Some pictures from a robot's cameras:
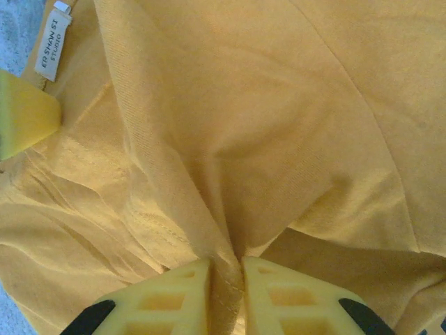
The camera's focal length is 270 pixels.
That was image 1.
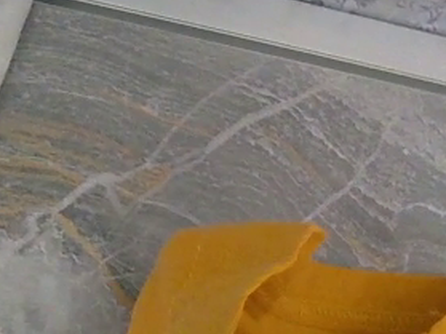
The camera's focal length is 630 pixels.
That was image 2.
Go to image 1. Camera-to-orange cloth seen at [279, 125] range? 102 mm
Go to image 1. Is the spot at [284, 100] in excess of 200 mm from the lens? No
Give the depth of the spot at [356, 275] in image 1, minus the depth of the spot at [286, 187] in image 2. -126 mm
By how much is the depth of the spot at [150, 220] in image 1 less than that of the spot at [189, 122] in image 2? 116 mm
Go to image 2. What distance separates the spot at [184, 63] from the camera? 227 mm
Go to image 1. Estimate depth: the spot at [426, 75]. 87 mm
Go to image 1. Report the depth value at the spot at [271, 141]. 102 mm
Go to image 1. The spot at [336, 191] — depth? 94 mm
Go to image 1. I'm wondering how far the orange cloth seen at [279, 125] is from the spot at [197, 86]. 36 mm
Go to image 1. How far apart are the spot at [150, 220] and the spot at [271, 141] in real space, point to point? 56 mm
